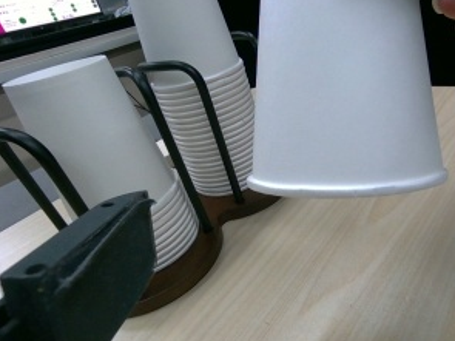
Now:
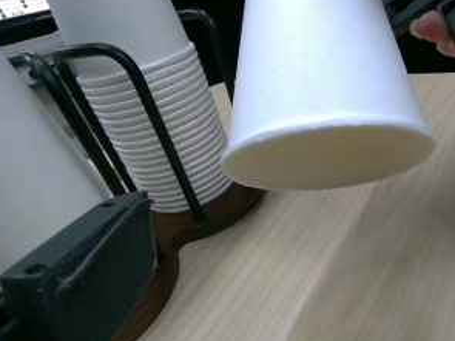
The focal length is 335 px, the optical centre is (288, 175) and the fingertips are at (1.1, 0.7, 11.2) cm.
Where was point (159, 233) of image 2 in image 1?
[208, 211]
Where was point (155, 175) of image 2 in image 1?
[206, 164]
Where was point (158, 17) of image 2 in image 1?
[217, 38]
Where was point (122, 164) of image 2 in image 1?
[179, 154]
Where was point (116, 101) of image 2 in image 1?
[181, 104]
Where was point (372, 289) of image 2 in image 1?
[377, 259]
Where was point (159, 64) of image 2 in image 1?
[217, 76]
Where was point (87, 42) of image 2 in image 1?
[165, 59]
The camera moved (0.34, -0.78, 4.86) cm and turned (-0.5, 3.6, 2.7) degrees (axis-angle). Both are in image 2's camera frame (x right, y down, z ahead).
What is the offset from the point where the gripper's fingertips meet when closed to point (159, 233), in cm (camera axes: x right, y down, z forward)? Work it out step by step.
Same point in image 1: (208, 211)
Lens distortion: small
Without the rotation = (208, 211) rotated by (0.5, -3.6, -2.7) degrees = (187, 213)
Disparity in x = 187 - 159 = 28 px
Pixels from centre = 187 - 288 = -101 px
Depth = (focal length × move right - pixels from centre × move ahead) / disparity = (335 × 0.34 - (-101) × 4.86) / 28 = (113.9 - (-490.86)) / 28 = 604.76 / 28 = 21.6 cm
Right of the camera = (x - centre x) × depth / focal length = (159 - 288) × 21.6 / 335 = -8.3 cm
Down from the camera = (y - centre y) × depth / focal length = (233 - 175) × 21.6 / 335 = 3.7 cm
From the fingertips = (right, down, depth) - fingertips = (-8.3, 3.7, 21.6) - (1.1, 0.7, 11.2) = (-9.4, 3.0, 10.4) cm
Between the fingers? no
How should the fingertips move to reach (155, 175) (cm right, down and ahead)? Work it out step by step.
Same point in image 1: (206, 164)
Lens distortion: small
Without the rotation = (206, 164) rotated by (0.5, -3.6, -2.7) degrees = (183, 165)
Disparity in x = 183 - 155 = 28 px
Pixels from centre = 183 - 288 = -105 px
Depth = (focal length × move right - pixels from centre × move ahead) / disparity = (335 × 0.34 - (-105) × 4.86) / 28 = (113.9 - (-510.3)) / 28 = 624.2 / 28 = 22.3 cm
Right of the camera = (x - centre x) × depth / focal length = (155 - 288) × 22.3 / 335 = -8.9 cm
Down from the camera = (y - centre y) × depth / focal length = (175 - 175) × 22.3 / 335 = 0.0 cm
From the fingertips = (right, down, depth) - fingertips = (-8.9, 0.0, 22.3) - (1.1, 0.7, 11.2) = (-10.0, -0.7, 11.1) cm
Between the fingers? no
